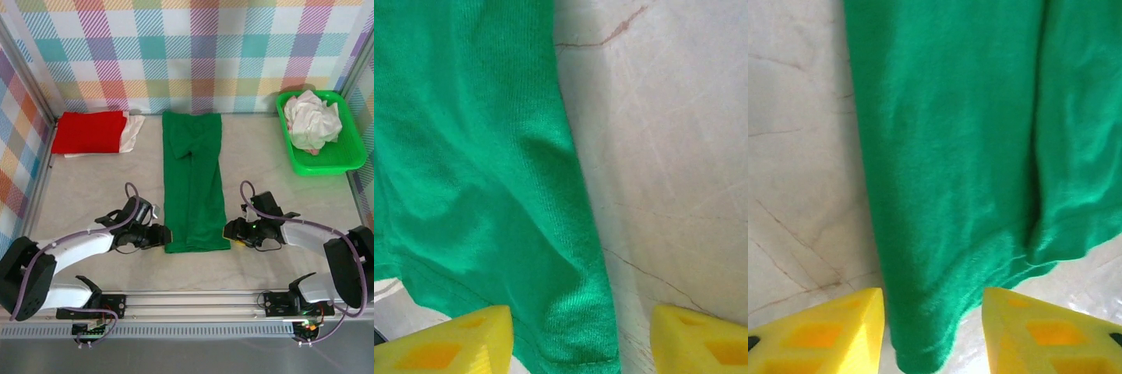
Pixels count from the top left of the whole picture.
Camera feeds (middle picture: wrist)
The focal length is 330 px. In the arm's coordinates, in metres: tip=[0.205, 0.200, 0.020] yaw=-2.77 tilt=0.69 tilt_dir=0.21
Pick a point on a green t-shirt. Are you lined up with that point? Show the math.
Green t-shirt: at (455, 149)
Spot straight below the gripper: (606, 299)
Offset right in the picture ≈ -0.074 m
Offset up in the picture ≈ 0.039 m
Picture right, in the arm's axes = (cos(yaw), sin(yaw)) = (cos(-2.77), sin(-2.77)) = (-0.932, -0.363)
Picture up, in the arm's axes = (-sin(yaw), cos(yaw)) = (0.363, -0.932)
Move = offset right × picture right + offset up × picture up = -0.074 × (-0.932, -0.363) + 0.039 × (0.363, -0.932) = (0.083, -0.009) m
New position = tip + move = (0.205, 0.200) + (0.083, -0.009) = (0.288, 0.191) m
Length of the move = √(0.083² + (-0.009)²) = 0.083 m
Lined up (within 0.02 m)? 0.083 ≥ 0.02, so no
